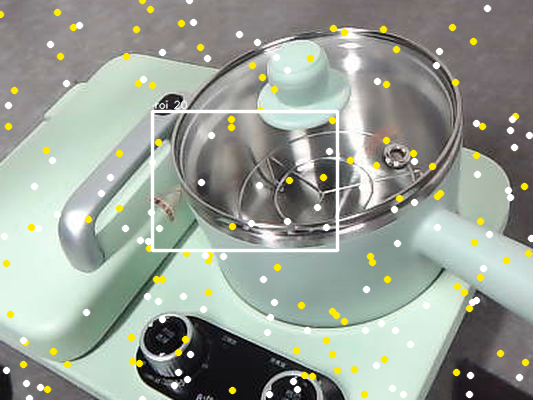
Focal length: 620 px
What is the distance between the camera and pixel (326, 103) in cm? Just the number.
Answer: 31.9
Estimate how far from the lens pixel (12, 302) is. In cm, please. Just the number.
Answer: 37.9
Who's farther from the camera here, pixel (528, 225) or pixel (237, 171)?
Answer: pixel (528, 225)
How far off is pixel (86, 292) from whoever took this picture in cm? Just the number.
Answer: 37.2
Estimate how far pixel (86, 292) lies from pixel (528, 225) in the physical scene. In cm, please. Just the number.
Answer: 30.4
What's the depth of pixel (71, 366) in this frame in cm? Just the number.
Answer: 37.7
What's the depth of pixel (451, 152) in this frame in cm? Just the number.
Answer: 31.2
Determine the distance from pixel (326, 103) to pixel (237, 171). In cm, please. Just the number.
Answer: 7.7
